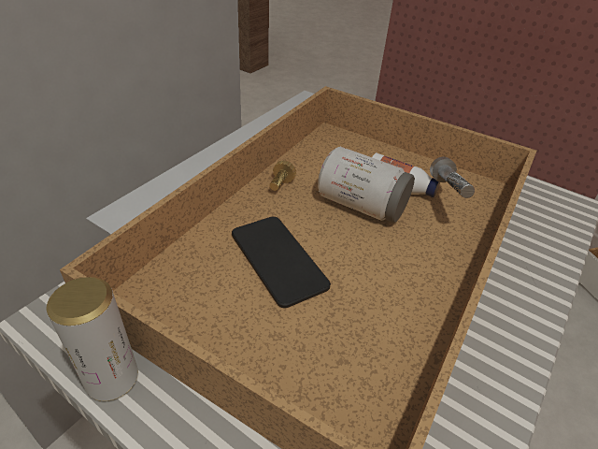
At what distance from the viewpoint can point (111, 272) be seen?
541 mm

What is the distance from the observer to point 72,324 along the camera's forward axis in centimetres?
36.7

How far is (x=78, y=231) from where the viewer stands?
0.915 m

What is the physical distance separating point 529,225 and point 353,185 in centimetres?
29.6

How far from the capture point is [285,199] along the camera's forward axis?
2.348 ft

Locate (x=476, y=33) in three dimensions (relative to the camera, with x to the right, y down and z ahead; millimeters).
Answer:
(382, -412, 961)

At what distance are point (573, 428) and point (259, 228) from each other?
114.7 centimetres

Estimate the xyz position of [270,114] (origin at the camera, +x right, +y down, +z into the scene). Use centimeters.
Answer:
(-6.0, -23.1, 93.8)

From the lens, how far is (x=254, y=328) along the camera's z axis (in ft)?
1.724

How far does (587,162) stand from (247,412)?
36.11 inches

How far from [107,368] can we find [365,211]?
1.329 feet

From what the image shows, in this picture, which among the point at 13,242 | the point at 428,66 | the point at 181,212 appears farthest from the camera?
the point at 428,66

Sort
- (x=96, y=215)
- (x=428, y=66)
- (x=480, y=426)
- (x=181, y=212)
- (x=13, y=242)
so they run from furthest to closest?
(x=428, y=66)
(x=13, y=242)
(x=96, y=215)
(x=181, y=212)
(x=480, y=426)

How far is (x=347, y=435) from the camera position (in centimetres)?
43.7

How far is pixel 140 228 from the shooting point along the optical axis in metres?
0.556

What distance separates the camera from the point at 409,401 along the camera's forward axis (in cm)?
46.7

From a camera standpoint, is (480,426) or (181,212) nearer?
(480,426)

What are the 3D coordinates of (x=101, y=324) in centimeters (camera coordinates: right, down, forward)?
(-16.9, 8.5, 38.2)

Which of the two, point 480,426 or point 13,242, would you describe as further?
point 13,242

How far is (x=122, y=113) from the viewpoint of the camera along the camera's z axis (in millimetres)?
884

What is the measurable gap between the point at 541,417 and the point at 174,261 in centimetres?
117.6

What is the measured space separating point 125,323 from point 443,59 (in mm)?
904
